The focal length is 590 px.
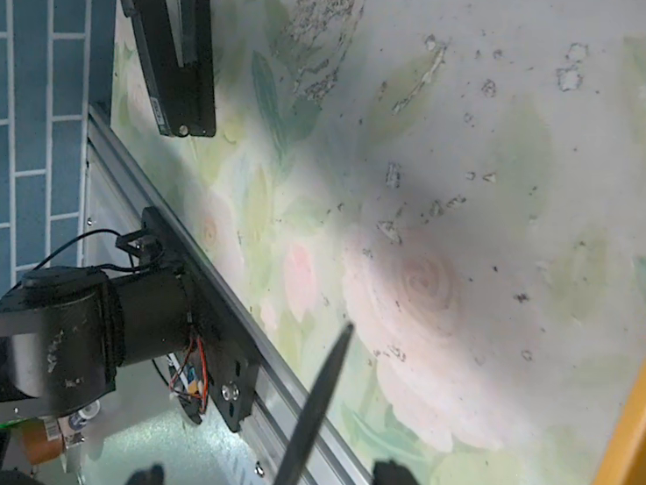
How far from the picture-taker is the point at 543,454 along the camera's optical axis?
241 mm

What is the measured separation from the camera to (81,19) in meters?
0.597

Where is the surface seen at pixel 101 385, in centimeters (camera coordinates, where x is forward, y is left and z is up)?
(40.6, 15.4, -9.0)

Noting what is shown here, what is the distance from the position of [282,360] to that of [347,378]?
6.4cm

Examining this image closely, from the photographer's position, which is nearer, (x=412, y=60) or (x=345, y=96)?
(x=412, y=60)

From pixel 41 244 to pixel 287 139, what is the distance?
0.497 metres

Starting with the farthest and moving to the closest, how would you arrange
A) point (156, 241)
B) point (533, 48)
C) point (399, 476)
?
point (156, 241), point (533, 48), point (399, 476)

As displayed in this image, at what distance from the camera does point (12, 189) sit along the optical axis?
64.9 centimetres

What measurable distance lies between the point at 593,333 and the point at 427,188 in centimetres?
8.1

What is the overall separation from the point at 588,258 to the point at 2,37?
22.96 inches

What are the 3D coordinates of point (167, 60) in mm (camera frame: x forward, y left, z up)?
(381, 106, 116)

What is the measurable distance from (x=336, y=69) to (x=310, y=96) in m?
0.026

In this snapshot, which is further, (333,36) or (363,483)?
(363,483)

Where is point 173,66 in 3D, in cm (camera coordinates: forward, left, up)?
(38.4, 10.3, 11.3)

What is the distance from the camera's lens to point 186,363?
47.4 centimetres

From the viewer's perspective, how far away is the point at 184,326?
17.53 inches

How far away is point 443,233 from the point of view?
26.0cm

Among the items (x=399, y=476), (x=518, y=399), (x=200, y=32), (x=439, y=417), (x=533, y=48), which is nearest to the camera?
(x=399, y=476)

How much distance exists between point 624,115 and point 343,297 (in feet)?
0.542

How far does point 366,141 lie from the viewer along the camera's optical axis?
0.288 metres

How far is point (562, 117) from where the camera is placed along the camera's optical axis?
20.9cm

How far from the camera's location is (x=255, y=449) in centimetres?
41.4

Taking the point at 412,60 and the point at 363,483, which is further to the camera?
the point at 363,483
